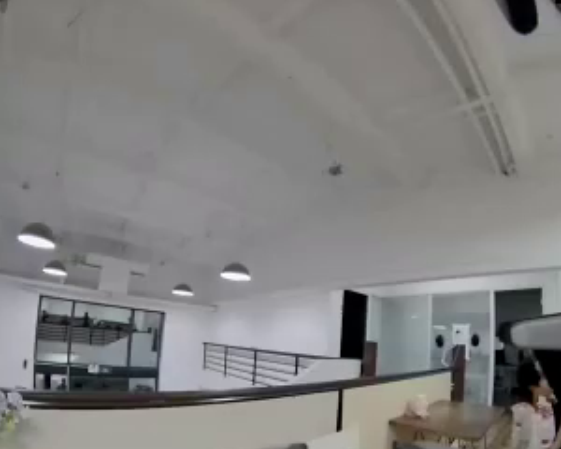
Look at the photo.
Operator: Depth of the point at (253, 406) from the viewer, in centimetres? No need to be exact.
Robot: approx. 95 cm
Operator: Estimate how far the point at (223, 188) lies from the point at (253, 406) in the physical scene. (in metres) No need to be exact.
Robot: approx. 4.11 m
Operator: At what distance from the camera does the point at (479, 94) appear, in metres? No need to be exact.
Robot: approx. 2.25 m
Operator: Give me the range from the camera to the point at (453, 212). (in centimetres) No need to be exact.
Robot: approx. 355 cm
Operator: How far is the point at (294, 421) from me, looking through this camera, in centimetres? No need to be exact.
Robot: approx. 104 cm
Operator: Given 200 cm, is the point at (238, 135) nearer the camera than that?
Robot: no
